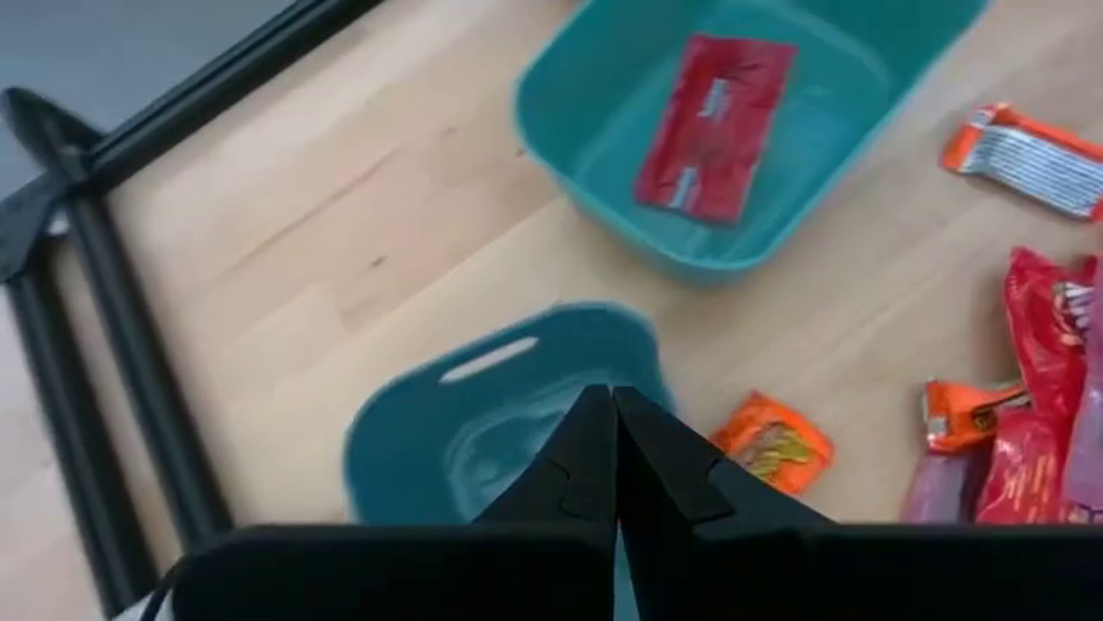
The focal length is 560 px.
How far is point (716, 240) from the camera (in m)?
0.307
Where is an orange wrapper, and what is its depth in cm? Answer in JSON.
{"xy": [767, 439], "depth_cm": 26.9}
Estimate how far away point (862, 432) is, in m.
0.274
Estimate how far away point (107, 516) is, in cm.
31.7
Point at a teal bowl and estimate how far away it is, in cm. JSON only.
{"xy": [450, 432], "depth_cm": 29.8}
